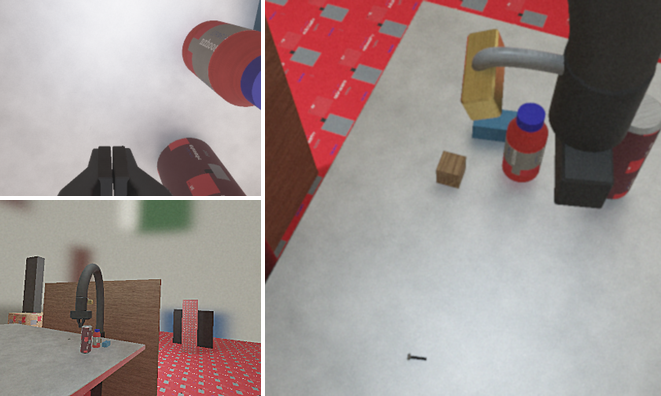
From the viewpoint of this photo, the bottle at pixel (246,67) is 17.1 centimetres away.
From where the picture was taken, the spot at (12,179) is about 27.5 centimetres away.
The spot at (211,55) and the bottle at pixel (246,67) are 2.9 centimetres apart.
